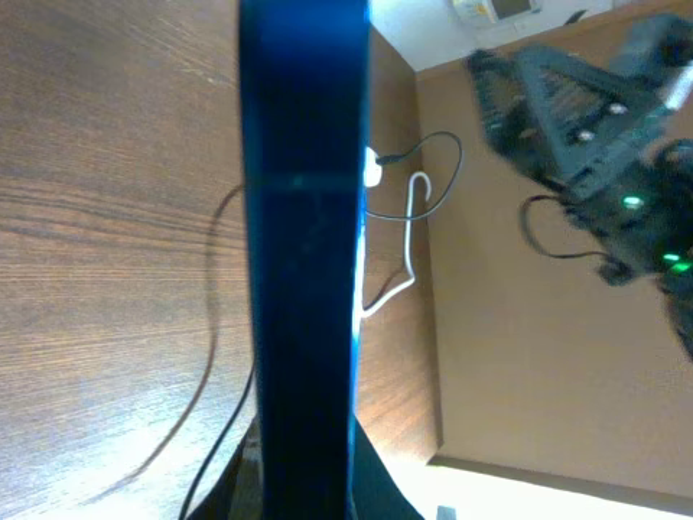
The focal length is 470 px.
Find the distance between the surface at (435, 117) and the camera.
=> The depth is 1027 mm.
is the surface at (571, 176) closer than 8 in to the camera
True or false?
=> false
